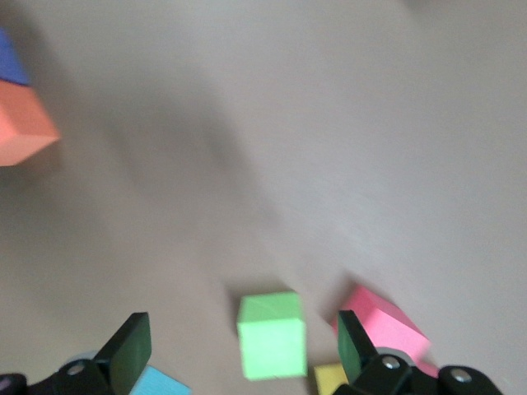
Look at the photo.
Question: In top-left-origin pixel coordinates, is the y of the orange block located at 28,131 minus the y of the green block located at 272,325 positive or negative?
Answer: negative

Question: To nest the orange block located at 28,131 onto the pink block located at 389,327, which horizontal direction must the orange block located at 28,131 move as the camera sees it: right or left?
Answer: right

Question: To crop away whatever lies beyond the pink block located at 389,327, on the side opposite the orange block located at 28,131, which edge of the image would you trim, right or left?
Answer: right

